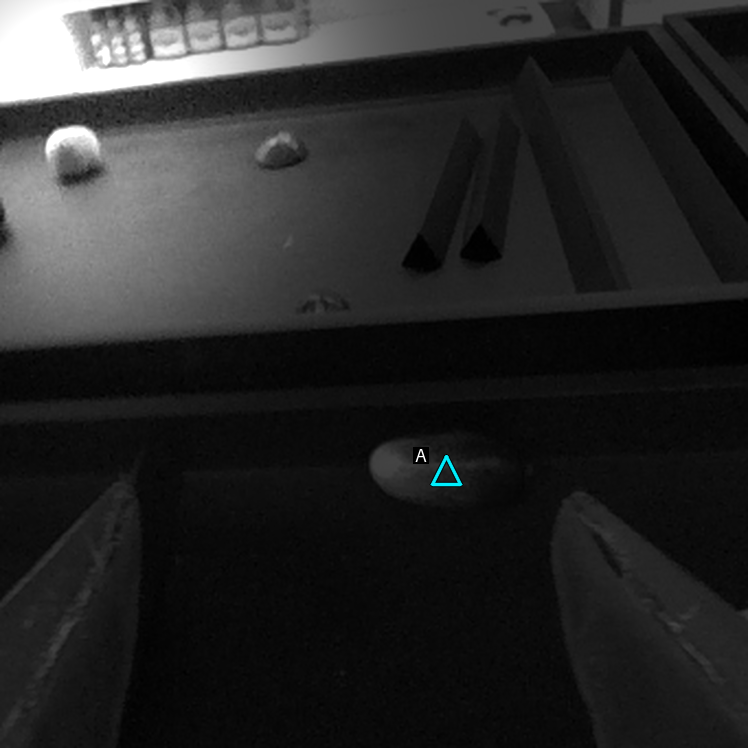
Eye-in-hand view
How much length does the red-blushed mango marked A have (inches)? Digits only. 5.0
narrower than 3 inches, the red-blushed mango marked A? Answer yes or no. yes
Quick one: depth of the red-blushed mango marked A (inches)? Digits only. 27.0
